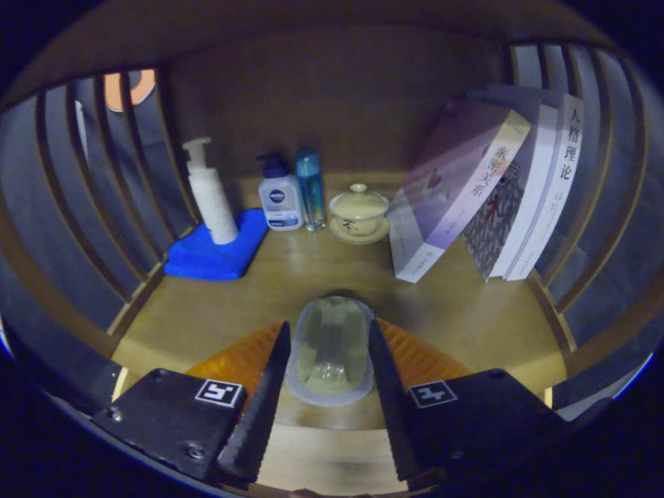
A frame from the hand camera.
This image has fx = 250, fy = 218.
Suppose someone rolled the slim blue bottle located at (310, 189) directly at the white pump bottle located at (210, 196). Would it head toward the right or left of the photo? Left
Turn this photo 90° to the right: does the white pump bottle located at (210, 196) end up below or above the slim blue bottle located at (310, 189)? Above
